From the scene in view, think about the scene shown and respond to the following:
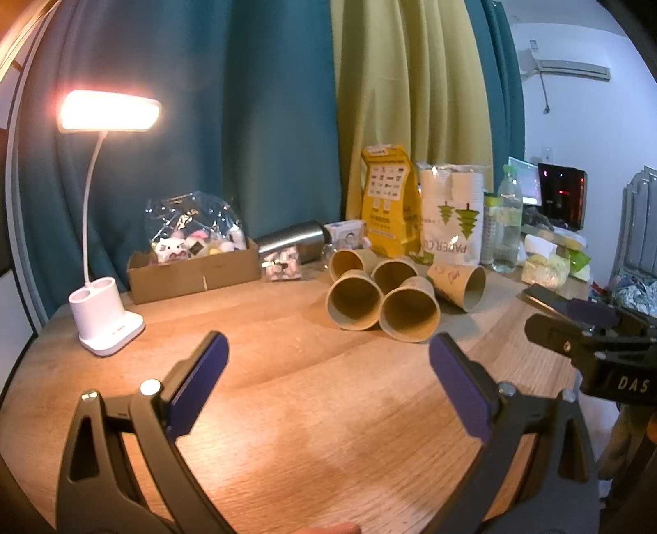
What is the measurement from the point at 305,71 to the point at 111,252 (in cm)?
62.9

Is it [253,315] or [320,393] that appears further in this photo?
[253,315]

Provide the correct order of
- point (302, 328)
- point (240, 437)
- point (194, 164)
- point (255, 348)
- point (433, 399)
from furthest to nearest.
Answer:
point (194, 164) → point (302, 328) → point (255, 348) → point (433, 399) → point (240, 437)

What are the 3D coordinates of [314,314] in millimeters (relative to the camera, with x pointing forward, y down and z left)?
(379, 65, 17)

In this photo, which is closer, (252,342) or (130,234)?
(252,342)

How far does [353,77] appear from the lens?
0.54m

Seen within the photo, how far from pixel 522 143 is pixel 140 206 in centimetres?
217.1

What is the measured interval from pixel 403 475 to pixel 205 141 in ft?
2.14

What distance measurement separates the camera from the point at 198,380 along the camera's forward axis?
0.258 feet

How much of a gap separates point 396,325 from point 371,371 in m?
0.09

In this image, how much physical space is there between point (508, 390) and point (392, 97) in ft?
2.71

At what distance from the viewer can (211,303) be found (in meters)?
0.41

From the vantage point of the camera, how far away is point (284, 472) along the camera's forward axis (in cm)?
14.2

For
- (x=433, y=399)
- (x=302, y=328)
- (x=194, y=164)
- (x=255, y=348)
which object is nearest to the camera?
(x=433, y=399)

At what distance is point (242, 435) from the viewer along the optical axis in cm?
17.3

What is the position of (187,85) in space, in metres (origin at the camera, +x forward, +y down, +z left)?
(0.390, -0.415, 0.310)

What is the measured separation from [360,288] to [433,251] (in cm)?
27.7

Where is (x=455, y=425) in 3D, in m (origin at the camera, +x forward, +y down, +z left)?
(0.169, 0.133, -0.112)

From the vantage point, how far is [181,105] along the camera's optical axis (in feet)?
1.33

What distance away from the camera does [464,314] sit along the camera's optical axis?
340 millimetres

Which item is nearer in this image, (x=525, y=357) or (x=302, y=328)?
(x=525, y=357)

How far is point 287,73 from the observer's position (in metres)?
0.45

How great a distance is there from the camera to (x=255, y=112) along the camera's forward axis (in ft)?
1.53
